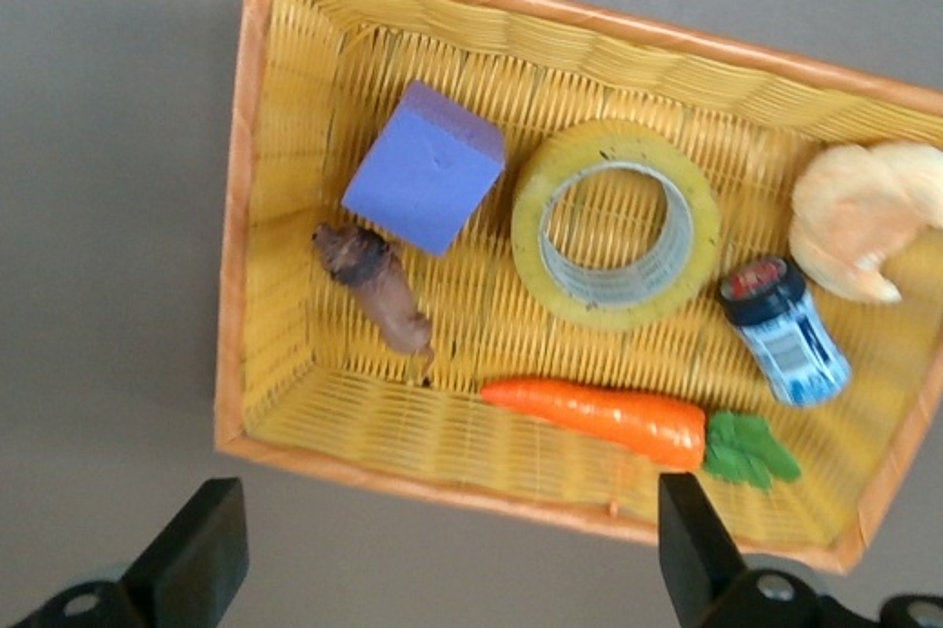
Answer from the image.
1. Is there more horizontal room between the tape and the right edge of the photo than between it and the left edge?
no
2. After a horizontal flip of this photo, the tape would be on which side of the gripper: right or left?
left
